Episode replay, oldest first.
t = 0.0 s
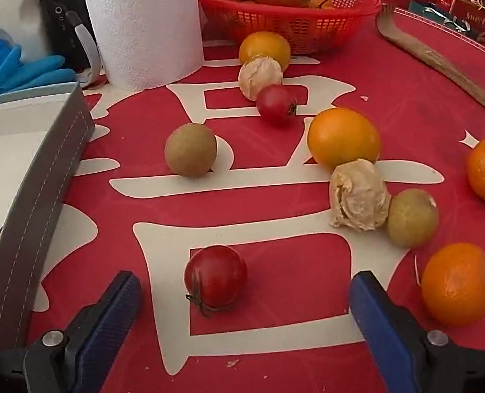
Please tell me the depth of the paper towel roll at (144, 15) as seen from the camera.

15.9cm.

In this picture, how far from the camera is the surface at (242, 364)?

10.2cm.

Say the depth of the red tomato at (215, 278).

10.2cm.

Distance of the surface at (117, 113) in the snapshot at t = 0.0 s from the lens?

18.7cm.

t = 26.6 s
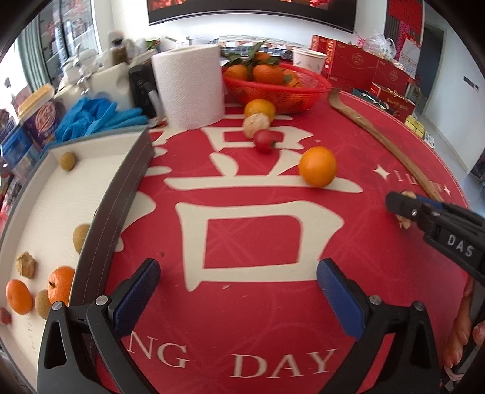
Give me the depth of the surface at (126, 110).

19.9cm.

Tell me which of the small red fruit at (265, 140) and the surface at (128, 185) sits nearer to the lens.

The surface at (128, 185).

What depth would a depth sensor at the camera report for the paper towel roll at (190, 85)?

16.3cm.

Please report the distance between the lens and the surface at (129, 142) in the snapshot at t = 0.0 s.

17.0cm.

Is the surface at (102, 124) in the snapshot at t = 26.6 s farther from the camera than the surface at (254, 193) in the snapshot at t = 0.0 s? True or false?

True.

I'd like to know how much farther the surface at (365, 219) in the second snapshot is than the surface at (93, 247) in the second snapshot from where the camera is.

4.1cm.

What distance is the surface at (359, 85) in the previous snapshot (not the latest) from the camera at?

20.6cm.

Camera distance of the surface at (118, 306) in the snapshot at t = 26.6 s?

6.1cm.

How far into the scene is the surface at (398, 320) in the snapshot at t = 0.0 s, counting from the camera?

7.8cm.

